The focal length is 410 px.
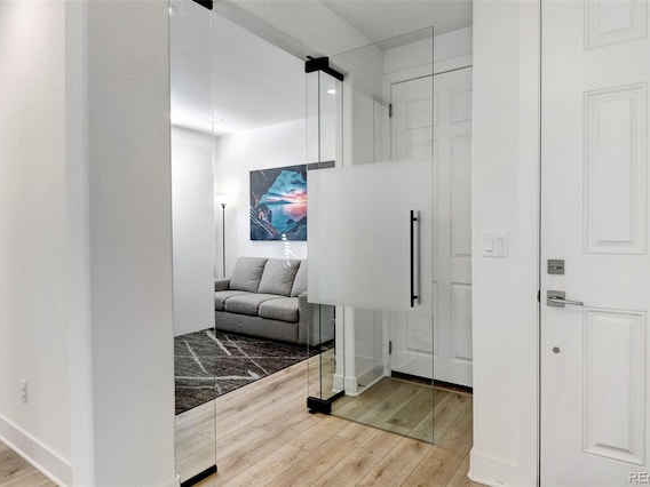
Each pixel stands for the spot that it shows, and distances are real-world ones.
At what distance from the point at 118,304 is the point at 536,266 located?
176 cm

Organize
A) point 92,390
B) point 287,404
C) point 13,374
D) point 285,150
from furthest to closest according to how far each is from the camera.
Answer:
point 285,150 > point 287,404 > point 13,374 > point 92,390

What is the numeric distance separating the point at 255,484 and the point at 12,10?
2.74 metres

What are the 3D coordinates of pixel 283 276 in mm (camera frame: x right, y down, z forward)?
(-525, 412, 5189)

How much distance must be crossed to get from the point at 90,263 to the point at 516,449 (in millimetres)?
1975

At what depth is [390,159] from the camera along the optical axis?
2422 millimetres

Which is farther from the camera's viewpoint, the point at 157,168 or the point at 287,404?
the point at 287,404

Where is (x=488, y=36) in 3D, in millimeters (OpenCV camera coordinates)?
(756, -963, 1879)

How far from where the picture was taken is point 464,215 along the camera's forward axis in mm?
3005

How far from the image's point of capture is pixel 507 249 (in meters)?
1.85

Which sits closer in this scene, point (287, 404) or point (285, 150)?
point (287, 404)

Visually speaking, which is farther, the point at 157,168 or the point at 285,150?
the point at 285,150

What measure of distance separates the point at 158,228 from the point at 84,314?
0.45 metres

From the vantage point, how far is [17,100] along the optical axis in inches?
87.3

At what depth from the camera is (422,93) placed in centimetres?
243

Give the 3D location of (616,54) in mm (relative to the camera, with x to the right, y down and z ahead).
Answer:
(1171, -762, 1615)

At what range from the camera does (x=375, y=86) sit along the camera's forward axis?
2.62 metres

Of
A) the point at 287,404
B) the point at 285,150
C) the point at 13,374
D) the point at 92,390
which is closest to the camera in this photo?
the point at 92,390

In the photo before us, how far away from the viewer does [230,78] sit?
13.1 feet

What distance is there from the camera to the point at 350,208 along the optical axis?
2.53 m

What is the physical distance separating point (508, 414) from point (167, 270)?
66.3 inches

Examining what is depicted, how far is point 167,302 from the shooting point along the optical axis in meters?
1.85

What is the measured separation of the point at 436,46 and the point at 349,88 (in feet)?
3.05
